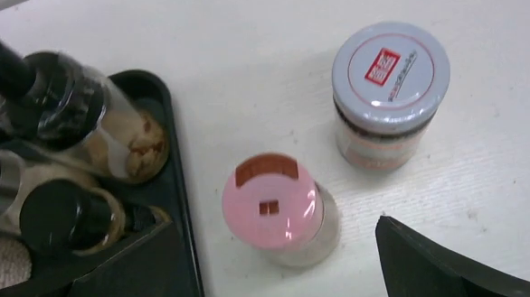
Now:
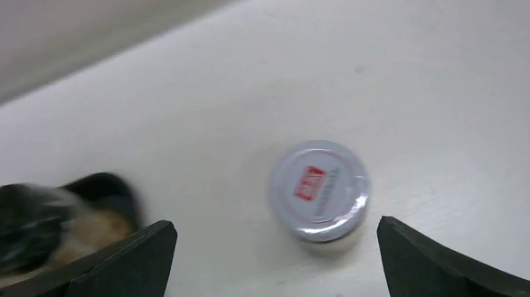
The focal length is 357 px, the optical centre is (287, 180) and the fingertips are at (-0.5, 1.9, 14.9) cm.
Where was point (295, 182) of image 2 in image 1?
[365, 64]
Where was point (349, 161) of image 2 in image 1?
[431, 49]
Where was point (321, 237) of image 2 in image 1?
[386, 128]
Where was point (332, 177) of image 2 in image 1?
[407, 62]
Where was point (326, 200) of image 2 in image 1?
[396, 86]
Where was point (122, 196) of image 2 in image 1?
[156, 100]
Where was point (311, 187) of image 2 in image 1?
[382, 70]
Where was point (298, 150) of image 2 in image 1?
[377, 30]
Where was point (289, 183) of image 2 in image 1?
[358, 63]
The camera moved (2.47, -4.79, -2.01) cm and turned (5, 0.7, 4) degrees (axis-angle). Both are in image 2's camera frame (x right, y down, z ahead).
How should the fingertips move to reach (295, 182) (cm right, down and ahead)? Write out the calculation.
In image 1: (365, 64)
Lens distortion: small
Without the rotation = (365, 64) rotated by (-5, -0.7, -4) degrees = (352, 93)
Parallax in y = 93 - 182 = -89 px
Pixels from centre = 93 - 180 = -87 px
Depth = (focal length * move down - pixels from centre * move ahead) / parallax = (357 * (-4.79) - (-87) * (-2.01)) / (-89) = (-1710.03 - 174.87) / (-89) = -1884.9 / (-89) = 21.2 cm
Right of the camera = (x - centre x) * depth / focal length = (295 - 287) * 21.2 / 357 = 0.5 cm
Down from the camera = (y - centre y) * depth / focal length = (182 - 180) * 21.2 / 357 = 0.1 cm
Offset = (right, down, depth) - fingertips = (0.5, 0.1, 21.2) - (-0.5, 1.9, 14.9) = (1.0, -1.8, 6.3) cm
Between the fingers? no
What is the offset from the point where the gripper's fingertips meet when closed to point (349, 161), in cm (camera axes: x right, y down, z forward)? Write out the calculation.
In image 1: (431, 49)
Lens distortion: small
Without the rotation = (431, 49) rotated by (-5, -0.7, -4) degrees = (414, 75)
Parallax in y = 75 - 161 = -86 px
Pixels from centre = 75 - 180 = -105 px
Depth = (focal length * move down - pixels from centre * move ahead) / parallax = (357 * (-4.79) - (-105) * (-2.01)) / (-86) = (-1710.03 - 211.05) / (-86) = -1921.08 / (-86) = 22.3 cm
Right of the camera = (x - centre x) * depth / focal length = (349 - 287) * 22.3 / 357 = 3.9 cm
Down from the camera = (y - centre y) * depth / focal length = (161 - 180) * 22.3 / 357 = -1.2 cm
Offset = (right, down, depth) - fingertips = (3.9, -1.2, 22.3) - (-0.5, 1.9, 14.9) = (4.4, -3.1, 7.4) cm
Between the fingers? no
